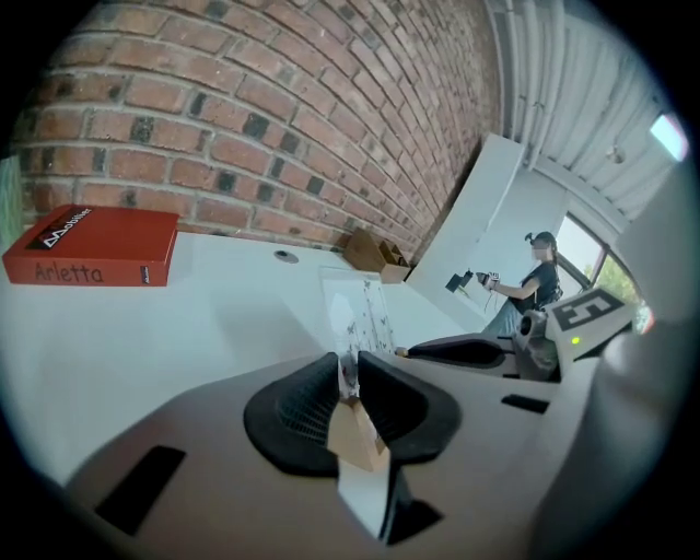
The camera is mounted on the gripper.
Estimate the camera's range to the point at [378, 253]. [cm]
Approx. 45.8 cm

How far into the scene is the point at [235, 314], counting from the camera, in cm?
Approx. 16.9 cm

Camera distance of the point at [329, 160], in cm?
Approx. 34.8 cm

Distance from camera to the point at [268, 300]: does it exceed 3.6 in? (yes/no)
Yes

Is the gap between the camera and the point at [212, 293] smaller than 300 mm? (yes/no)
Yes

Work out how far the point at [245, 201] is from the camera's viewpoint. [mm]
Approx. 287 mm

